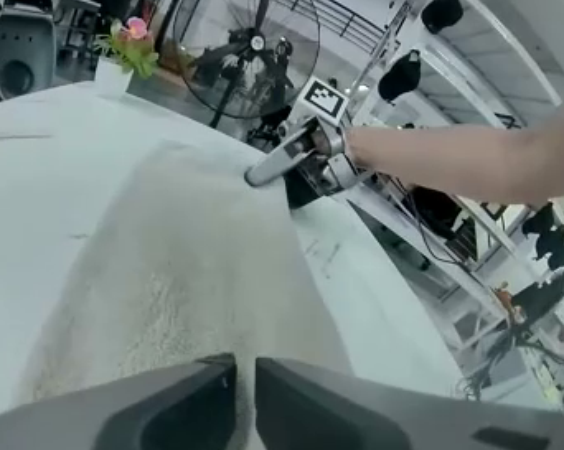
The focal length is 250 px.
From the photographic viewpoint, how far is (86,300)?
11.3cm

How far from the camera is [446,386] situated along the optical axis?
243mm

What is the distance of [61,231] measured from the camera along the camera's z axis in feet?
0.45

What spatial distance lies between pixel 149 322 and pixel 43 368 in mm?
62

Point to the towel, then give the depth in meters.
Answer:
[185, 269], 0.154 meters

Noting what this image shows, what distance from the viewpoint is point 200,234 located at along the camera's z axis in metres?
0.20

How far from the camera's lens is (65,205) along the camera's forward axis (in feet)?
0.51

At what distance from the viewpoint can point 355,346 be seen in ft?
0.71

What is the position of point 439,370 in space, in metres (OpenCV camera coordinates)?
(0.203, 0.176, 0.264)

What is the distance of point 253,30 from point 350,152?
1.08 metres

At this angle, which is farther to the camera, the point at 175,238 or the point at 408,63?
the point at 408,63

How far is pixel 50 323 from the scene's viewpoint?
0.295 ft

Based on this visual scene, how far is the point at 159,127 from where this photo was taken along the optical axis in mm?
394

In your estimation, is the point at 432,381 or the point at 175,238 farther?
the point at 432,381

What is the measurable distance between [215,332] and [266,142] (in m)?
2.94

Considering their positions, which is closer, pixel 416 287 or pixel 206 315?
pixel 206 315

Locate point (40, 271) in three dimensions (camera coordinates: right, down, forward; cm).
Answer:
(-14.3, 2.6, 10.6)

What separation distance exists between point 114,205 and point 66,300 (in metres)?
0.10
